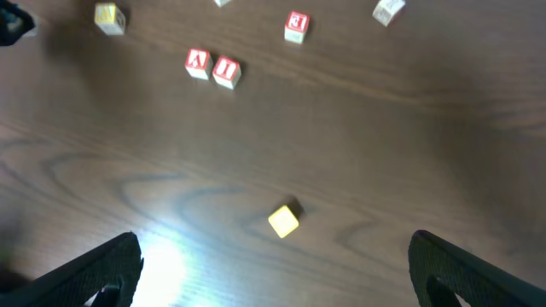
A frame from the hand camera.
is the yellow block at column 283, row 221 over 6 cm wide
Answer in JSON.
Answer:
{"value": false}
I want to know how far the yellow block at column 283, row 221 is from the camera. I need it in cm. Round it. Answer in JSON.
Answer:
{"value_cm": 36}
